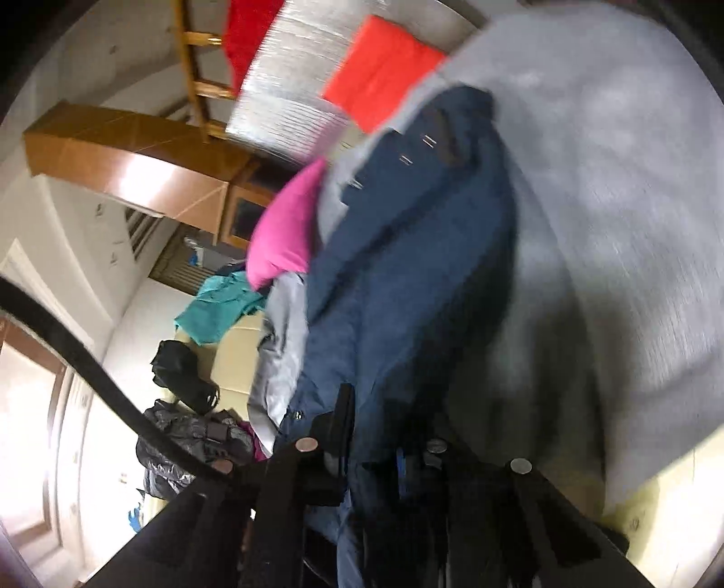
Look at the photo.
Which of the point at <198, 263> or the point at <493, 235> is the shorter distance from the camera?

The point at <493, 235>.

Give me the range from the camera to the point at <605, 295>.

About 100mm from the camera.

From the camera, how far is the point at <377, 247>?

Approximately 338mm.

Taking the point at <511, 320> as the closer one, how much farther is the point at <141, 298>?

3299mm farther.

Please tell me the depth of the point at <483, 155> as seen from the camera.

196mm.

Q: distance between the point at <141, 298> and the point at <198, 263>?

About 1247mm, straight-line.

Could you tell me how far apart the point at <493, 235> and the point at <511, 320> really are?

Around 60mm, point to point.

